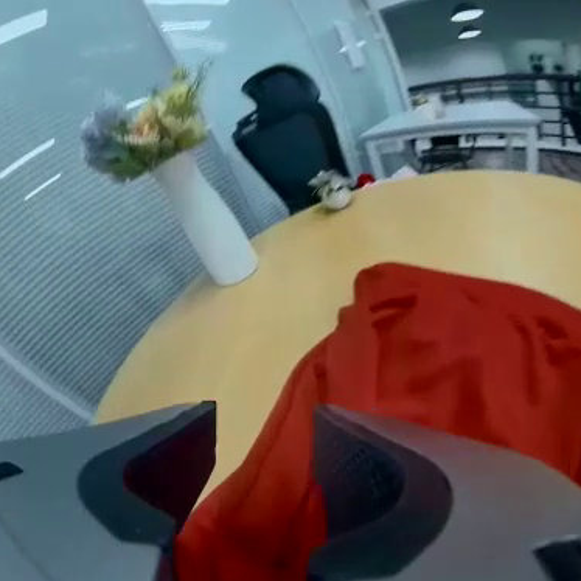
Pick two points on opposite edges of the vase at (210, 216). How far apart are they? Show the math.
Real size: about 8.0 cm
Opposite edges: (185, 231), (227, 207)
Apparent size = sqrt((227 - 185)^2 + (231 - 207)^2) = 48 px
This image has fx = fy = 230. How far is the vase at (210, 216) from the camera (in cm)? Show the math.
Distance from the camera = focal length * real size / apparent size = 230 * 8.0 / 48 = 38.3 cm
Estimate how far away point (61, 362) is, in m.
0.642
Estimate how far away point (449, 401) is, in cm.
13.4
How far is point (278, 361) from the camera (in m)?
0.250
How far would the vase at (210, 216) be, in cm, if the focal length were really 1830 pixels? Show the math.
Distance from the camera = focal length * real size / apparent size = 1830 * 8.0 / 48 = 305.0 cm
